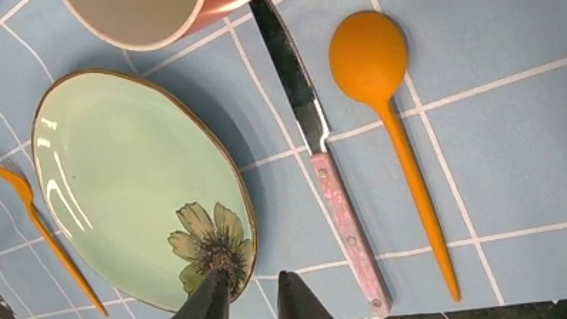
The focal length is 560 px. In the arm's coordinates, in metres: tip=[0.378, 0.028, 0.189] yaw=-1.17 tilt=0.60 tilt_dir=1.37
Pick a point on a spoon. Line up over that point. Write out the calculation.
Spoon: at (369, 53)
Spot straight below the gripper: (426, 84)
Error right in the image ≈ -0.026 m
Error up in the image ≈ 0.015 m
Image right, in the arm's axes = (cos(yaw), sin(yaw)) = (cos(-1.17), sin(-1.17)) = (0.390, -0.921)
Image up, in the arm's axes = (-sin(yaw), cos(yaw)) = (0.921, 0.390)
Move = error right * image right + error up * image up = -0.026 * (0.390, -0.921) + 0.015 * (0.921, 0.390) = (0.004, 0.030) m
New position = tip + move = (0.378, 0.028) + (0.004, 0.030) = (0.382, 0.058) m
Distance to move = sqrt(0.004^2 + 0.030^2) = 0.030 m
Already lined up (within 0.02 m)? 0.030 >= 0.02, so no
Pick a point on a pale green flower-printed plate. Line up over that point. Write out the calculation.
Pale green flower-printed plate: at (143, 189)
Spot straight below the gripper: (426, 84)
Error right in the image ≈ -0.192 m
Error up in the image ≈ -0.111 m
Image right, in the arm's axes = (cos(yaw), sin(yaw)) = (cos(-1.17), sin(-1.17)) = (0.390, -0.921)
Image up, in the arm's axes = (-sin(yaw), cos(yaw)) = (0.921, 0.390)
Move = error right * image right + error up * image up = -0.192 * (0.390, -0.921) + (-0.111) * (0.921, 0.390) = (-0.177, 0.134) m
New position = tip + move = (0.378, 0.028) + (-0.177, 0.134) = (0.201, 0.162) m
Distance to move = sqrt((-0.177)^2 + 0.134^2) = 0.222 m
Already lined up (within 0.02 m)? 0.222 >= 0.02, so no
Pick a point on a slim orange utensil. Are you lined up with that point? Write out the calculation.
Slim orange utensil: at (22, 186)
Spot straight below the gripper: (426, 84)
Error right in the image ≈ -0.338 m
Error up in the image ≈ -0.149 m
Image right, in the arm's axes = (cos(yaw), sin(yaw)) = (cos(-1.17), sin(-1.17)) = (0.390, -0.921)
Image up, in the arm's axes = (-sin(yaw), cos(yaw)) = (0.921, 0.390)
Move = error right * image right + error up * image up = -0.338 * (0.390, -0.921) + (-0.149) * (0.921, 0.390) = (-0.269, 0.253) m
New position = tip + move = (0.378, 0.028) + (-0.269, 0.253) = (0.109, 0.281) m
Distance to move = sqrt((-0.269)^2 + 0.253^2) = 0.369 m
Lined up (within 0.02 m)? 0.369 >= 0.02, so no
